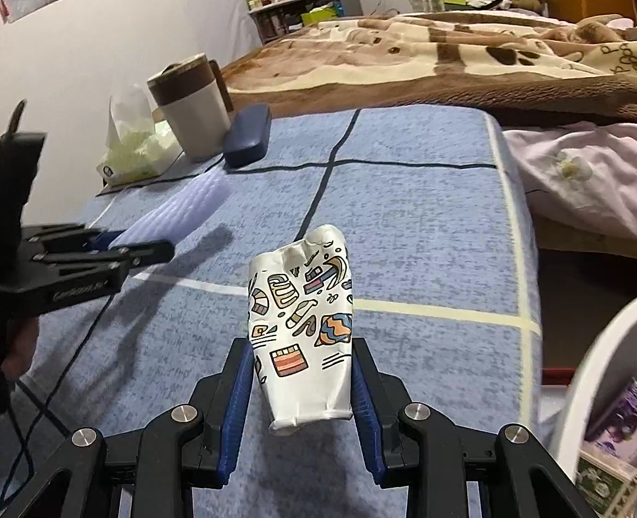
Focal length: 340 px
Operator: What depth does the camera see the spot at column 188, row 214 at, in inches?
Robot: 9.0
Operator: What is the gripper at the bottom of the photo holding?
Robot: It is holding a flattened white paper cup printed with small colourful drawings.
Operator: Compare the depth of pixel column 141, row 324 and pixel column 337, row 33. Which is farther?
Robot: pixel column 337, row 33
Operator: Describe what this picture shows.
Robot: A black gripper with blue pads holds a squashed, patterned white cup over a cloth-covered table, while another gripper at the left holds a pale purple strip near a tumbler, a dark case and a pack of tissues, with a bed behind.
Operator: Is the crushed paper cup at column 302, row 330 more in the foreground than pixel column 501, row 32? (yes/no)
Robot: yes
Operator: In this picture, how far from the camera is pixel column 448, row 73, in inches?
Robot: 22.3
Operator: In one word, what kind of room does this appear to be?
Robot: Bedroom
